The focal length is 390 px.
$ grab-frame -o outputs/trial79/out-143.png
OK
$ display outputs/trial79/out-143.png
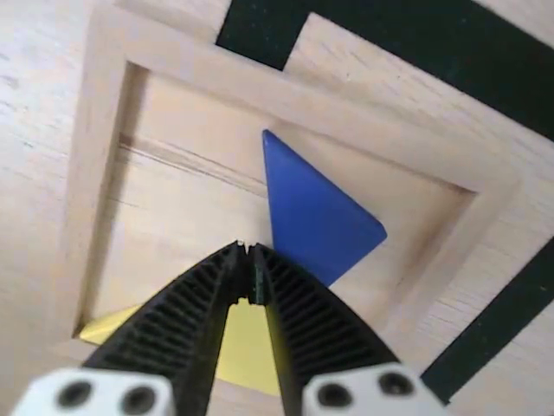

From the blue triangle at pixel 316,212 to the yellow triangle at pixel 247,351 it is 6 cm.
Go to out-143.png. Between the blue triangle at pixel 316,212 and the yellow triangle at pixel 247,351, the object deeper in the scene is the yellow triangle.
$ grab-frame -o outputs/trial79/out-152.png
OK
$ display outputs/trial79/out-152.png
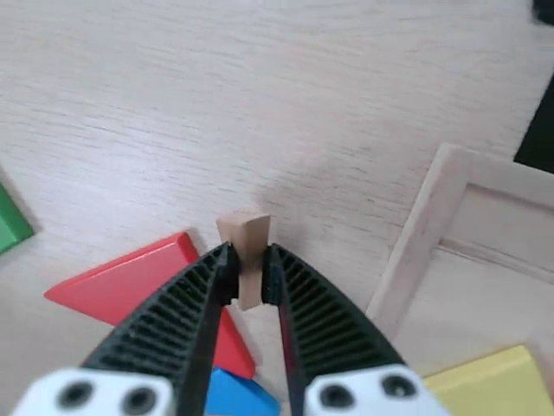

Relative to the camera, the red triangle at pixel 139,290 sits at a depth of 17 cm.
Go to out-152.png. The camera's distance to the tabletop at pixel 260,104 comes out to 15 cm.
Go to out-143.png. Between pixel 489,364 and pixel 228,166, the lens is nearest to pixel 228,166.
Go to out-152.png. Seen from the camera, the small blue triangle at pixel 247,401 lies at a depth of 17 cm.
